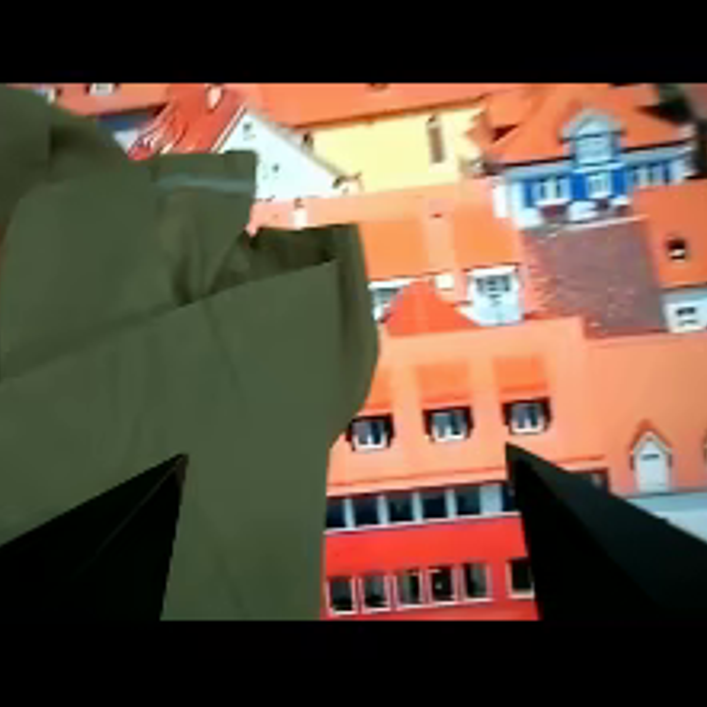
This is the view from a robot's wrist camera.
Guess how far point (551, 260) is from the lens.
31.4 centimetres
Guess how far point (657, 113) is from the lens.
31.2 centimetres
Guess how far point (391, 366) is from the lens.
31.1 centimetres
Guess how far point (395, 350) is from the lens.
31.1 centimetres
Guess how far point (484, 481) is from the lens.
30.8 centimetres
